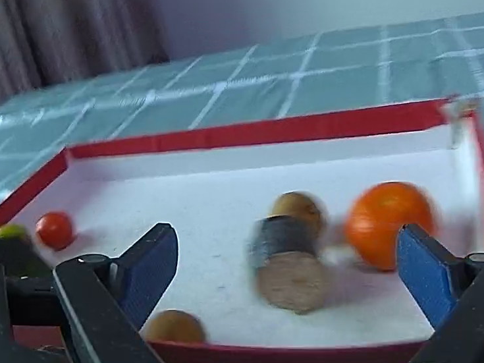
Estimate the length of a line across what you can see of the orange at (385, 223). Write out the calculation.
Actual size: about 4.1 cm
Edges: (357, 251), (420, 190)
Size in the image = sqrt((420 - 357)^2 + (251 - 190)^2) = 88 px
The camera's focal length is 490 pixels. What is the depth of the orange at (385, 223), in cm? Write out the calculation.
Distance = focal length * actual size / size in the image = 490 * 4.1 / 88 = 22.8 cm
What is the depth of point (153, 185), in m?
0.358
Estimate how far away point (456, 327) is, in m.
0.068
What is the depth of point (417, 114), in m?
0.314
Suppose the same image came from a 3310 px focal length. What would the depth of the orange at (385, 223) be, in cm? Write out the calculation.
Distance = focal length * actual size / size in the image = 3310 * 4.1 / 88 = 154.2 cm
